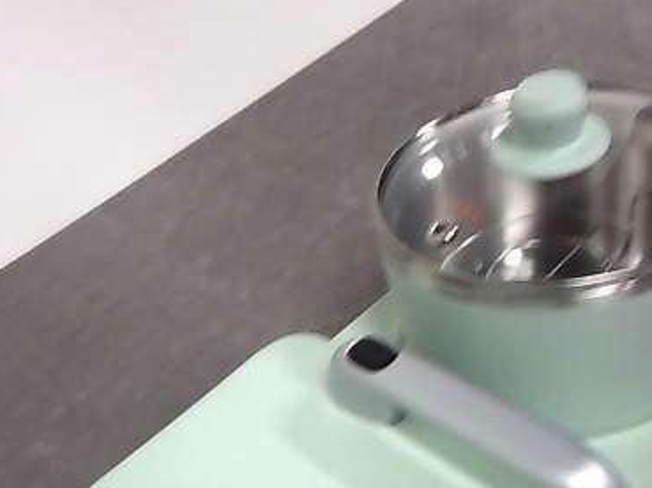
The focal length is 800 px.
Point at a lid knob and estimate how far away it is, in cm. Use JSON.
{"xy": [550, 138], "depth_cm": 33.3}
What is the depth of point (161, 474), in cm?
36.9
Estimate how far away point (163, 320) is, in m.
0.59
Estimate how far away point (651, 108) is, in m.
0.38
